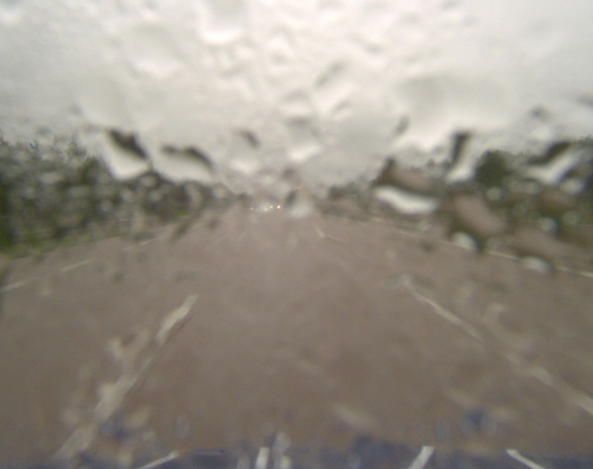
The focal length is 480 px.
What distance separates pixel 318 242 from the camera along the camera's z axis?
1856 centimetres

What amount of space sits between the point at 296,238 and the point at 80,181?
157 ft

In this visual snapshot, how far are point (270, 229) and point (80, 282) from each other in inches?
692

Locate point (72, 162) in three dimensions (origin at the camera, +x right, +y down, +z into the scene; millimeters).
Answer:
(-29162, -9302, 59683)

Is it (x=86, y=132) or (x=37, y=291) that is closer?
(x=37, y=291)

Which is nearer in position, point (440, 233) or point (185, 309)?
point (185, 309)

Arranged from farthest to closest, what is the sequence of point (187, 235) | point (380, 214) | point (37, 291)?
point (380, 214)
point (187, 235)
point (37, 291)

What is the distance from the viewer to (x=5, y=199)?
2118 inches

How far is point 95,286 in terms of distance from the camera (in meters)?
9.94

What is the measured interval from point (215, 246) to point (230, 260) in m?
4.69

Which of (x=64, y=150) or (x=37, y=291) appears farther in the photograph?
(x=64, y=150)

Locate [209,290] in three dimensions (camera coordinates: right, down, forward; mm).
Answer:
(-1695, 1038, 9104)

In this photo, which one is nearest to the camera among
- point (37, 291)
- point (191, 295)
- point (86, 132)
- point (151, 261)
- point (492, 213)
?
point (191, 295)

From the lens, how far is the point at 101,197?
204 ft

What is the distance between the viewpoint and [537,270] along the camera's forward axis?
36.0 feet

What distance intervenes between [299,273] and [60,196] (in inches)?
2203

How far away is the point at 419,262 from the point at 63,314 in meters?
8.48

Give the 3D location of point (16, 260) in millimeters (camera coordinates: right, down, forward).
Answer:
(-8889, 803, 14653)

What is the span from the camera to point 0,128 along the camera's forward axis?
62427 mm

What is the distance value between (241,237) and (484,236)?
411 inches

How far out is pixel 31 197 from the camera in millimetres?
53002

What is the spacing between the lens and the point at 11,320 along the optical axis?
713 cm

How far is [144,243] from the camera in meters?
20.0
